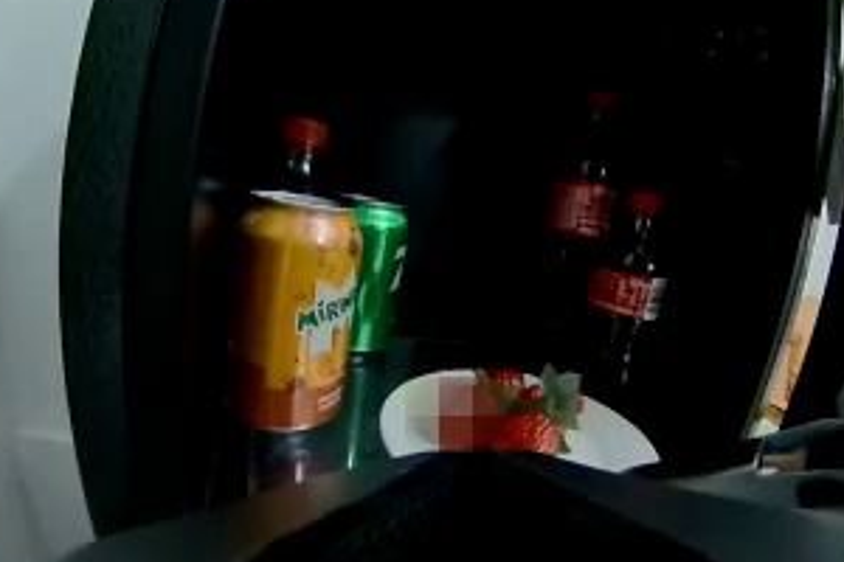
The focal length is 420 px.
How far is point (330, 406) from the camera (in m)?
0.202
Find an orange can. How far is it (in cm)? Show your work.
Pixel: (299, 245)
Endpoints: (241, 309), (350, 312)
Size in the image = √((350 − 241)² + (312 − 309)²) = 109 px
Physical size ≈ 5.0 cm
Depth = focal length × physical size / size in the image = 420 × 5.0 / 109 = 19.3 cm
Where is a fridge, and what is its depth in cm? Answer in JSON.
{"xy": [842, 195], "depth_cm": 23.6}
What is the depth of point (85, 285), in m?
0.091
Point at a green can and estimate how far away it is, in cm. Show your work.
Pixel: (381, 220)
Endpoints: (376, 200), (379, 352)
Size in the image = √((379 − 376)² + (352 − 200)²) = 152 px
Physical size ≈ 11.6 cm
Depth = focal length × physical size / size in the image = 420 × 11.6 / 152 = 32.1 cm
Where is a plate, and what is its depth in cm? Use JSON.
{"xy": [606, 439], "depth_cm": 23.3}
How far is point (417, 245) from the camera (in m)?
0.428
